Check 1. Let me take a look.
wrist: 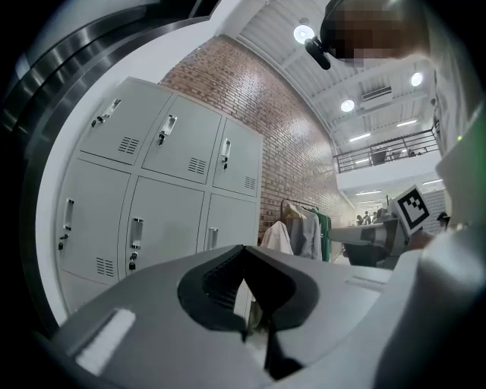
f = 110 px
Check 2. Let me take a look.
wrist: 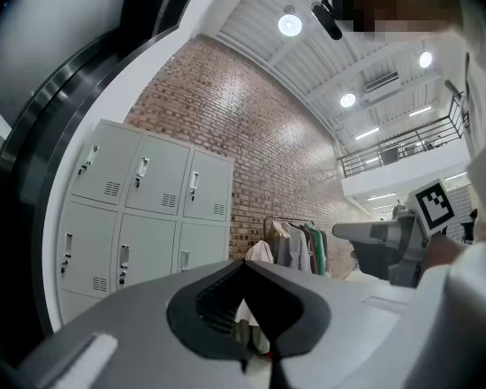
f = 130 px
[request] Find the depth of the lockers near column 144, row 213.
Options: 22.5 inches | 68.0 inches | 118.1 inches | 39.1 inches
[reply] 22.5 inches
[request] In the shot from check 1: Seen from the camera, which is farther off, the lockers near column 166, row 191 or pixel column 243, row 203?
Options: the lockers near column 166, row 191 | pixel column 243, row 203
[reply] pixel column 243, row 203
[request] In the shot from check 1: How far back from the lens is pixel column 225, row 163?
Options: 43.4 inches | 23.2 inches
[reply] 23.2 inches
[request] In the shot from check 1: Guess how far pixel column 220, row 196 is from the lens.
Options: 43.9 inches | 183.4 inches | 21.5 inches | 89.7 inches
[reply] 21.5 inches
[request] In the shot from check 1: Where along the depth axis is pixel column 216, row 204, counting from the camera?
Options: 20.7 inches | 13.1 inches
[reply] 20.7 inches
